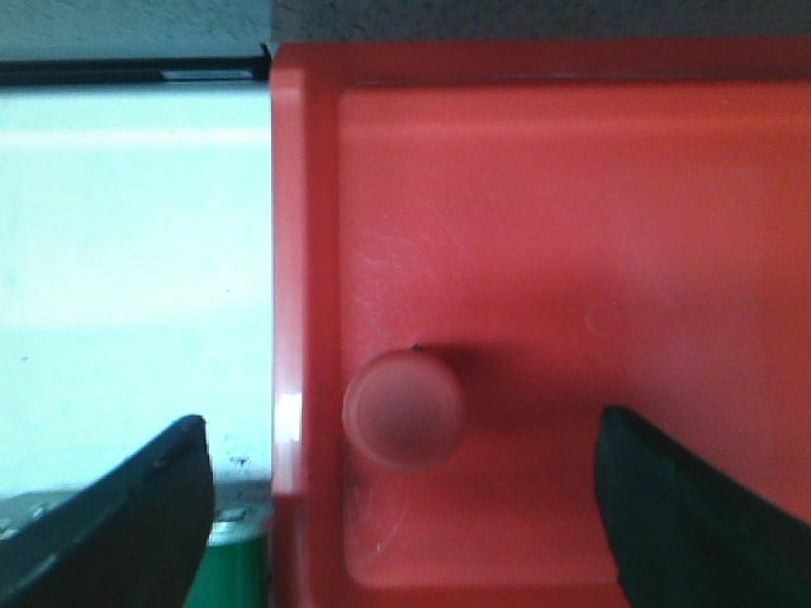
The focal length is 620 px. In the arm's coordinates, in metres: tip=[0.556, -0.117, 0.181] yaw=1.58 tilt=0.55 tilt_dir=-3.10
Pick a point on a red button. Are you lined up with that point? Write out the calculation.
Red button: pixel (403, 408)
Where the gripper would land: (421, 442)
Gap right in the picture ~ -0.006 m
Gap up in the picture ~ 0.010 m
Picture right, in the arm's axes = (cos(yaw), sin(yaw)) = (cos(1.58), sin(1.58)) = (-0.009, 1.000)
Picture up, in the arm's axes = (-sin(yaw), cos(yaw)) = (-1.000, -0.009)
Move = gap right * picture right + gap up * picture up = -0.006 * (-0.009, 1.000) + 0.010 * (-1.000, -0.009) = (-0.010, -0.006) m
Goal = tip + move = (0.556, -0.117) + (-0.010, -0.006) = (0.546, -0.123) m
Length of the move = sqrt((-0.010)**2 + (-0.006)**2) = 0.012 m
Lined up (within 0.02 m)? 0.012 < 0.02, so yes
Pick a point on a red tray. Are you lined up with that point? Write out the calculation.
Red tray: pixel (570, 190)
Where the gripper would land: (421, 442)
Gap right in the picture ~ 0.067 m
Gap up in the picture ~ 0.102 m
Picture right, in the arm's axes = (cos(yaw), sin(yaw)) = (cos(1.58), sin(1.58)) = (-0.009, 1.000)
Picture up, in the arm's axes = (-sin(yaw), cos(yaw)) = (-1.000, -0.009)
Move = gap right * picture right + gap up * picture up = 0.067 * (-0.009, 1.000) + 0.102 * (-1.000, -0.009) = (-0.103, 0.066) m
Goal = tip + move = (0.556, -0.117) + (-0.103, 0.066) = (0.453, -0.051) m
Length of the move = sqrt((-0.103)**2 + 0.066**2) = 0.122 m
Lined up (within 0.02 m)? 0.122 >= 0.02, so no
